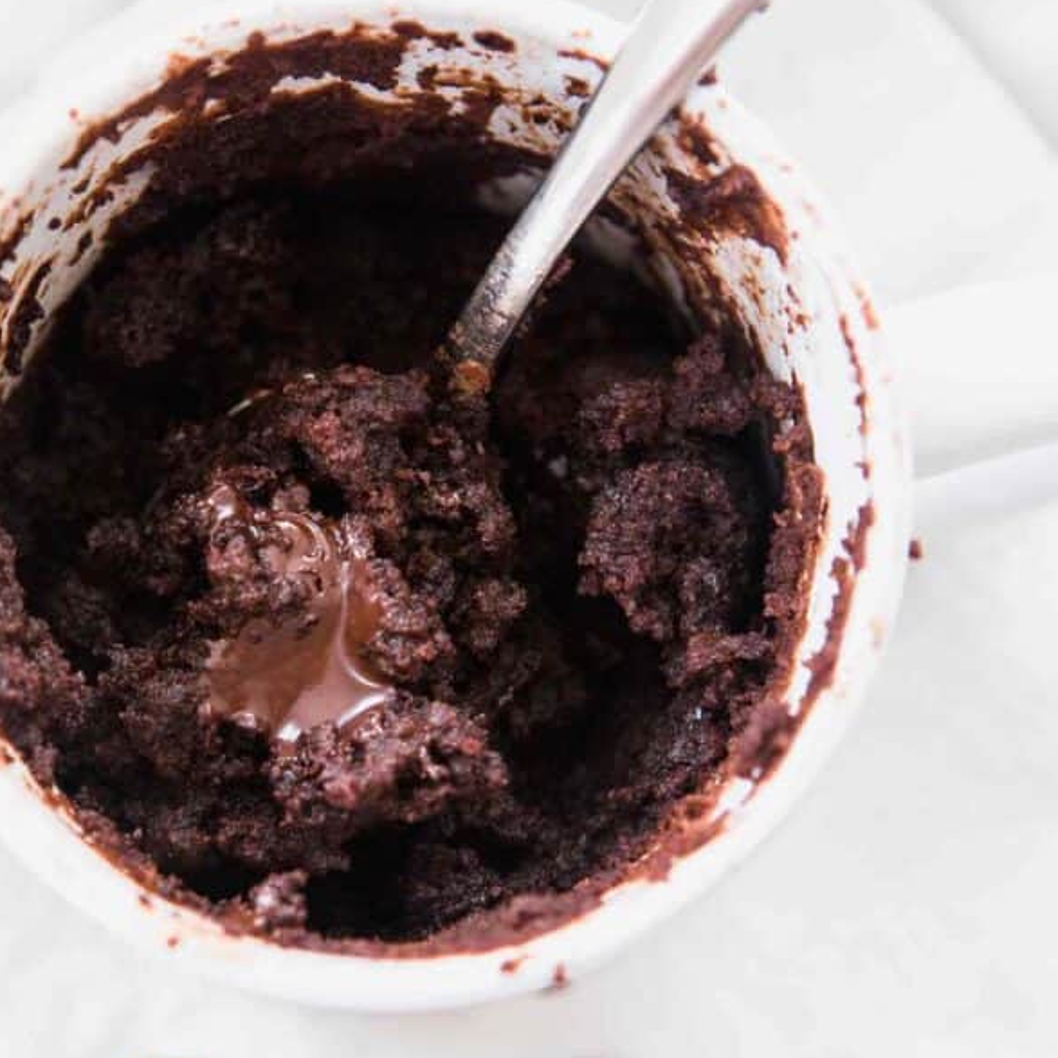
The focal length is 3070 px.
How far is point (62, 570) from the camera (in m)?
0.272
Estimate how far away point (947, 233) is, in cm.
31.1
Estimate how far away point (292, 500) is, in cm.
27.1
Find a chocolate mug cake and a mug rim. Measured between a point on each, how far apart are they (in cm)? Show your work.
Chocolate mug cake: pixel (373, 538), depth ≈ 27.0 cm
Mug rim: pixel (54, 820), depth ≈ 24.7 cm
Gap in the image plane ≈ 3.5 cm
Depth gap = 27.0 - 24.7 = 2.3 cm
Distance = sqrt(gap in the image plane^2 + depth gap^2) = sqrt(3.5^2 + 2.3^2) = 4.2 cm
